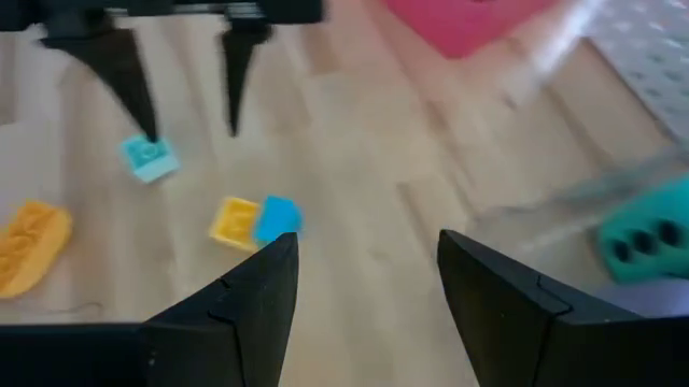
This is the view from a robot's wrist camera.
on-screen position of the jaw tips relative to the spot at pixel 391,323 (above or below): above
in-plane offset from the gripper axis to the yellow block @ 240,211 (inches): left 3.3, down 1.8
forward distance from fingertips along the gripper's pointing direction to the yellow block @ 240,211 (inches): 5.3
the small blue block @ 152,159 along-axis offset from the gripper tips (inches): 6.5
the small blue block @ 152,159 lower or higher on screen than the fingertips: higher
